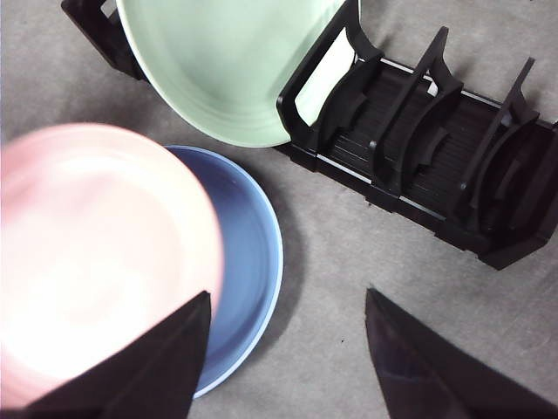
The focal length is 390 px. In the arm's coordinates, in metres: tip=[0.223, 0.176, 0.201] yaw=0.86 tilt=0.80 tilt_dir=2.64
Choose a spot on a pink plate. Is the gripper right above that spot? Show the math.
Pink plate: pixel (111, 235)
Where the gripper would land: (337, 345)
Error right in the picture ≈ -0.145 m
Error up in the picture ≈ 0.068 m
Picture right, in the arm's axes = (cos(yaw), sin(yaw)) = (cos(0.86), sin(0.86)) = (0.652, 0.758)
Picture up, in the arm's axes = (-sin(yaw), cos(yaw)) = (-0.758, 0.652)
Move = error right * picture right + error up * picture up = -0.145 * (0.652, 0.758) + 0.068 * (-0.758, 0.652) = (-0.146, -0.066) m
Target = tip + move = (0.223, 0.176) + (-0.146, -0.066) = (0.077, 0.110) m
Distance to move = sqrt((-0.146)^2 + (-0.066)^2) = 0.160 m
Lined up (within 0.02 m)? 0.160 >= 0.02, so no
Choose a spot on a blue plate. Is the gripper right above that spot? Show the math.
Blue plate: pixel (253, 242)
Where the gripper would land: (337, 345)
Error right in the picture ≈ -0.062 m
Error up in the picture ≈ 0.076 m
Picture right, in the arm's axes = (cos(yaw), sin(yaw)) = (cos(0.86), sin(0.86)) = (0.652, 0.758)
Picture up, in the arm's axes = (-sin(yaw), cos(yaw)) = (-0.758, 0.652)
Move = error right * picture right + error up * picture up = -0.062 * (0.652, 0.758) + 0.076 * (-0.758, 0.652) = (-0.098, 0.003) m
Target = tip + move = (0.223, 0.176) + (-0.098, 0.003) = (0.125, 0.179) m
Distance to move = sqrt((-0.098)^2 + 0.003^2) = 0.098 m
Lined up (within 0.02 m)? 0.098 >= 0.02, so no
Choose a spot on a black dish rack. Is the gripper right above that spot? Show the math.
Black dish rack: pixel (448, 157)
Where the gripper would land: (337, 345)
Error right in the picture ≈ 0.094 m
Error up in the picture ≈ 0.139 m
Picture right, in the arm's axes = (cos(yaw), sin(yaw)) = (cos(0.86), sin(0.86)) = (0.652, 0.758)
Picture up, in the arm's axes = (-sin(yaw), cos(yaw)) = (-0.758, 0.652)
Move = error right * picture right + error up * picture up = 0.094 * (0.652, 0.758) + 0.139 * (-0.758, 0.652) = (-0.044, 0.162) m
Target = tip + move = (0.223, 0.176) + (-0.044, 0.162) = (0.179, 0.338) m
Distance to move = sqrt((-0.044)^2 + 0.162^2) = 0.168 m
Lined up (within 0.02 m)? 0.168 >= 0.02, so no
